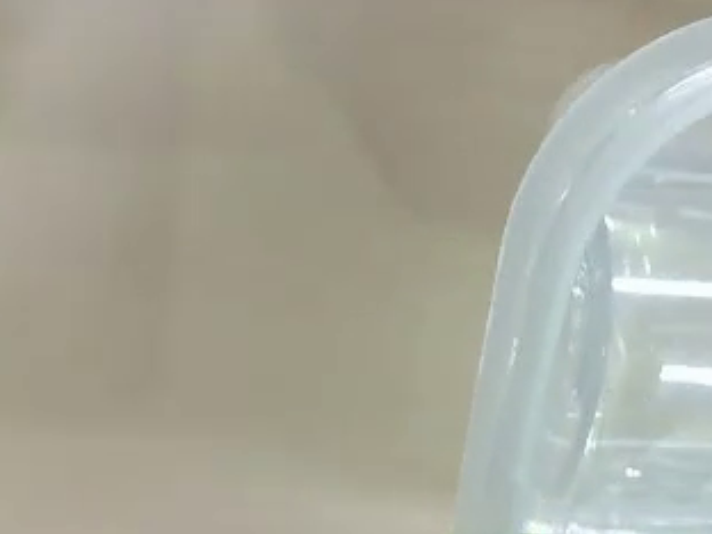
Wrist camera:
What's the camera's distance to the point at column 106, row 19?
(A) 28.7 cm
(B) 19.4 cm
A
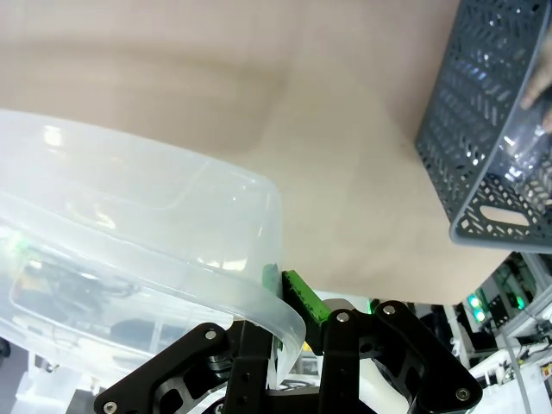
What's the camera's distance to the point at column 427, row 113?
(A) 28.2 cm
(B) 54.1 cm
A
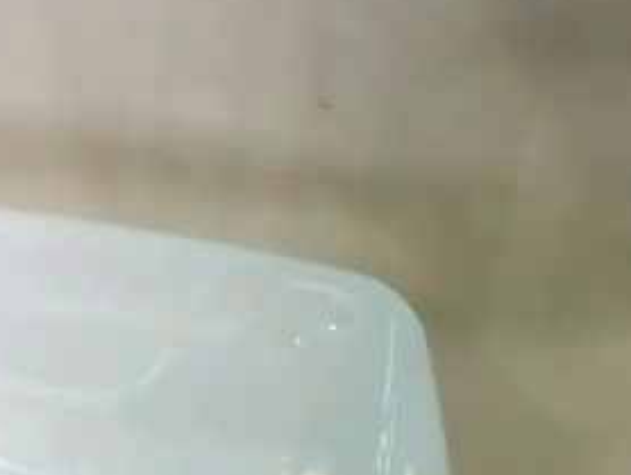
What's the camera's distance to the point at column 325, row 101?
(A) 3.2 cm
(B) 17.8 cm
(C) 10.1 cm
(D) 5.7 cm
B
